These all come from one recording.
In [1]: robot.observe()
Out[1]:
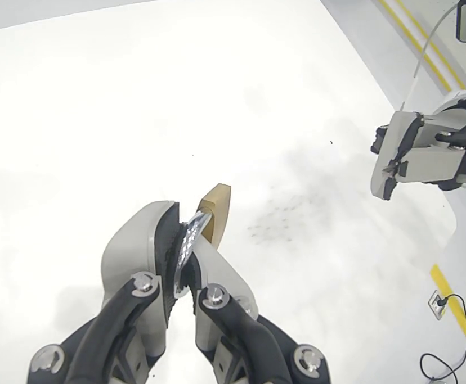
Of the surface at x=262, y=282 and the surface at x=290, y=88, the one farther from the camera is the surface at x=290, y=88.
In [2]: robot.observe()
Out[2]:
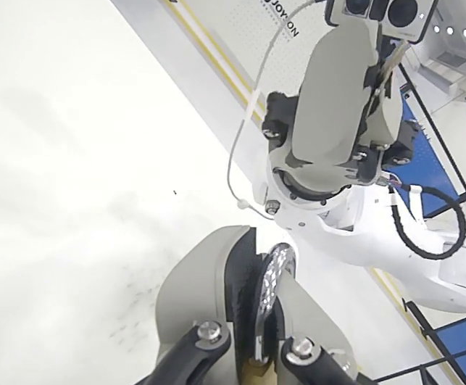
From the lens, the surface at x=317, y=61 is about 17 cm away.
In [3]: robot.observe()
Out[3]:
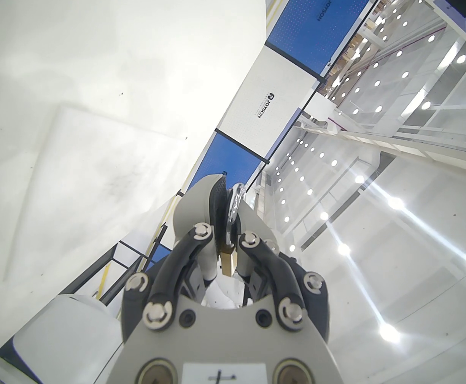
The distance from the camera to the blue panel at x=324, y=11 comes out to 228 cm.
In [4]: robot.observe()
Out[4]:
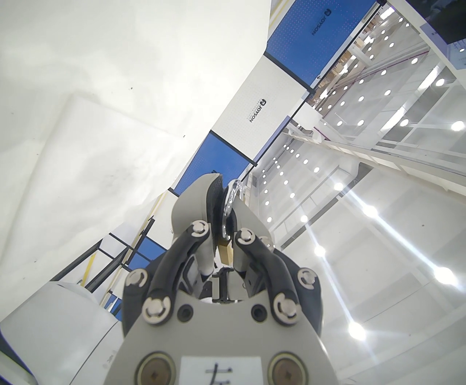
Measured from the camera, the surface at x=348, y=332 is 489 cm away.
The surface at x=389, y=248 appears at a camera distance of 463 cm.
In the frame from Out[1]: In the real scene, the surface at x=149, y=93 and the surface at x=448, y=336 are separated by 221 cm, point to point.
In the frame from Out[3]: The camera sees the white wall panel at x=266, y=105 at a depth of 293 cm.
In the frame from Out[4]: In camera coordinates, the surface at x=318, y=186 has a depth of 800 cm.
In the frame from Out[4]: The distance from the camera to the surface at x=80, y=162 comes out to 17 cm.
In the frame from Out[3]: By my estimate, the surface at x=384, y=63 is 741 cm from the camera.
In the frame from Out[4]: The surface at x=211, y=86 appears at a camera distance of 35 cm.
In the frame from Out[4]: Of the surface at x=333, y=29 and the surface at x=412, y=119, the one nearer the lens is the surface at x=333, y=29.
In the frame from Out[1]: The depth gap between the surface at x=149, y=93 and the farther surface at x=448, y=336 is 135 cm.
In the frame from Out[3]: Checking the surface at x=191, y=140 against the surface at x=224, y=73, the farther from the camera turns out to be the surface at x=191, y=140.
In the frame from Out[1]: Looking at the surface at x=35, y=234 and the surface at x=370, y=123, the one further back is the surface at x=370, y=123.
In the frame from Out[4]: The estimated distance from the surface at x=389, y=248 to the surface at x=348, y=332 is 279 cm.
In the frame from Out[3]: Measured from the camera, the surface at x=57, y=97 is 12 cm away.
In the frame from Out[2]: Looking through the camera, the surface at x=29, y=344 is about 24 cm away.
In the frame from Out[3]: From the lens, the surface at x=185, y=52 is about 22 cm away.
